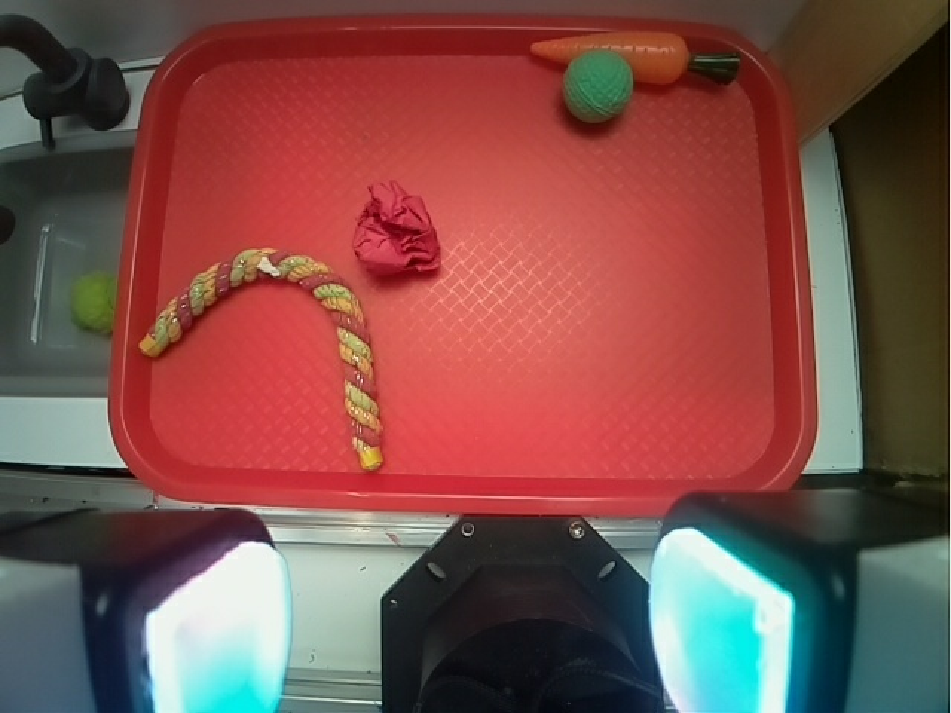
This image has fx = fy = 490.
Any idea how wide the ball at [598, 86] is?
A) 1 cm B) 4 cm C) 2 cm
B) 4 cm

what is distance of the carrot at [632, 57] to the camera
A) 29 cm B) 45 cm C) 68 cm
A) 29 cm

